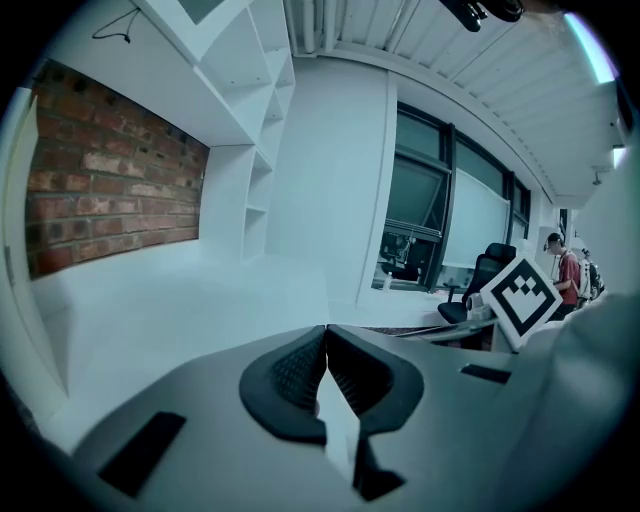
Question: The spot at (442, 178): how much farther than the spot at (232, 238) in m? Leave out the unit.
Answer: 0.81

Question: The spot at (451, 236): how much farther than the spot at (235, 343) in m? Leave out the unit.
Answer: 1.23

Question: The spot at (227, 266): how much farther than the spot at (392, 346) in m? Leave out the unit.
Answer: 0.47

